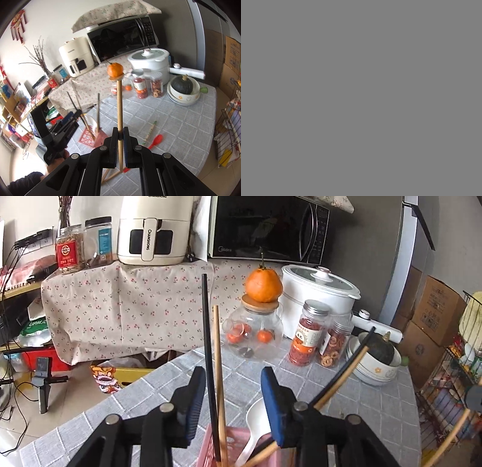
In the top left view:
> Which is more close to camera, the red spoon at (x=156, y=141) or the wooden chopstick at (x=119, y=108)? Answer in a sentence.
Comparing the red spoon at (x=156, y=141) and the wooden chopstick at (x=119, y=108), the smaller distance from the camera belongs to the wooden chopstick.
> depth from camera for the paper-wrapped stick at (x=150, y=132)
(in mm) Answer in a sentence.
Looking through the camera, the paper-wrapped stick at (x=150, y=132) is about 335 millimeters away.
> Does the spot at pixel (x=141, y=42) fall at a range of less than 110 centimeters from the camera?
yep
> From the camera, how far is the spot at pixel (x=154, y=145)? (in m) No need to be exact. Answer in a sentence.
The z-distance from the camera to the spot at pixel (x=154, y=145) is 0.30 meters.
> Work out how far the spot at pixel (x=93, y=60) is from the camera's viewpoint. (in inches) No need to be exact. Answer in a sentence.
In camera coordinates, the spot at pixel (x=93, y=60) has a depth of 26 inches.
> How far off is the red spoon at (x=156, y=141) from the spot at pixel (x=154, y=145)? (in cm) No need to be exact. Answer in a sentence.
The distance separating the spot at pixel (x=154, y=145) and the red spoon at (x=156, y=141) is roughly 2 centimeters.
